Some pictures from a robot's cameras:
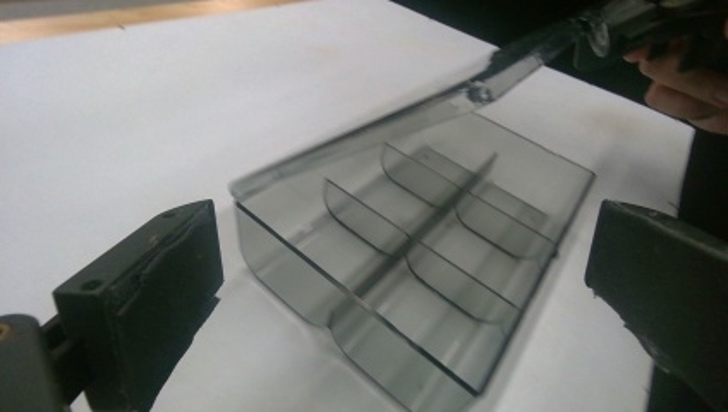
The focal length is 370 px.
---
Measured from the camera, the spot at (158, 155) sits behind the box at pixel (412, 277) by 1.5 inches.
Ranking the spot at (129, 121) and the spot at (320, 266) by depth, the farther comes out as the spot at (129, 121).
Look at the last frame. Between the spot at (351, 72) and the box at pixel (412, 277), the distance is 10.1 inches.
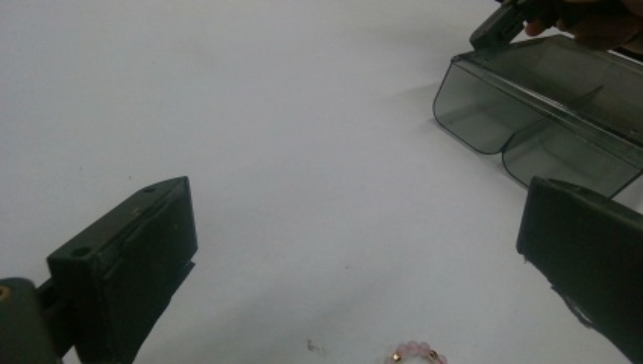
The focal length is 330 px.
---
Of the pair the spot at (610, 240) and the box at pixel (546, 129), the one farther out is the box at pixel (546, 129).
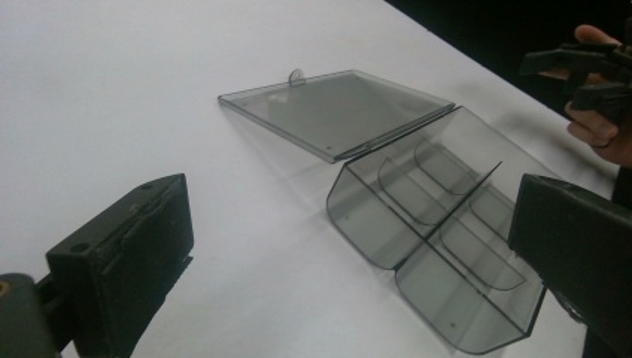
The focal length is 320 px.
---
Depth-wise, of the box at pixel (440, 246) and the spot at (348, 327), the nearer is the spot at (348, 327).
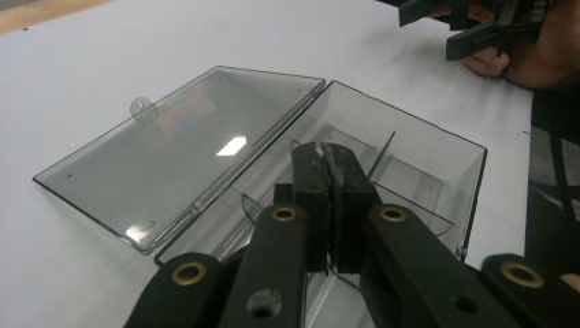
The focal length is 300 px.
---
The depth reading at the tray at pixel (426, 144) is 8.9 inches.
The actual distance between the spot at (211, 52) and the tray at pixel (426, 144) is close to 9.5 inches.
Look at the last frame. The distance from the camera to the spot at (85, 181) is 8.0 inches.
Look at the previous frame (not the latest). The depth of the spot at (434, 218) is 9.9 inches.
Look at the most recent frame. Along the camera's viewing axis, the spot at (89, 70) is 11.1 inches out.
